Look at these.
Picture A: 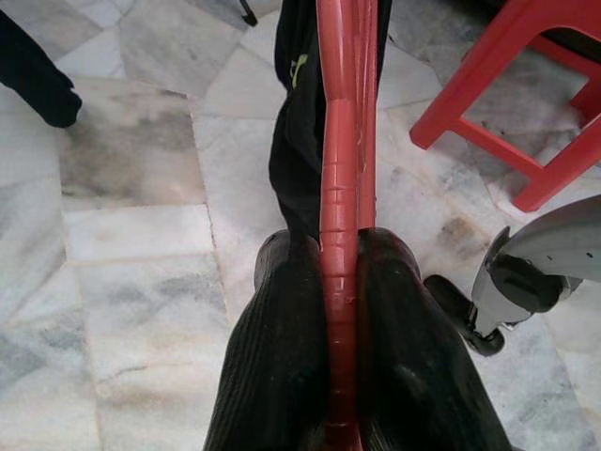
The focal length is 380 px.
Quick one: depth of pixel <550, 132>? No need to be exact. 38 inches
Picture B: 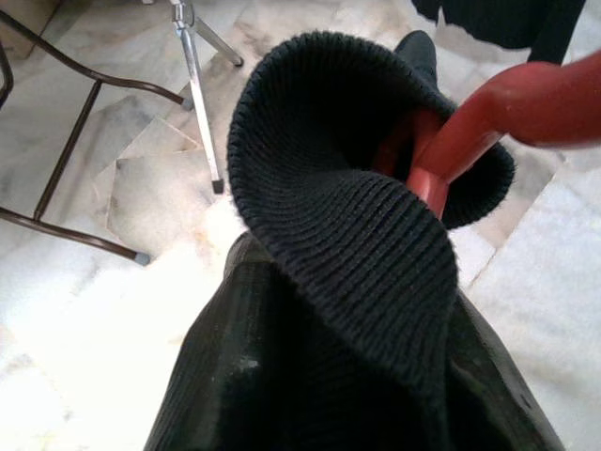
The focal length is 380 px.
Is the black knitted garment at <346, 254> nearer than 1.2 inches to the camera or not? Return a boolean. False
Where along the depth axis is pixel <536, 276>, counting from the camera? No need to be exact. 29 inches
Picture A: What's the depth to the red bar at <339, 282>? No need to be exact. 3 inches
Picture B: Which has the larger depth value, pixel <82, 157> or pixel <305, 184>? Pixel <82, 157>
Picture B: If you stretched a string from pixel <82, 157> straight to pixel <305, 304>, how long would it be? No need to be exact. 45 inches
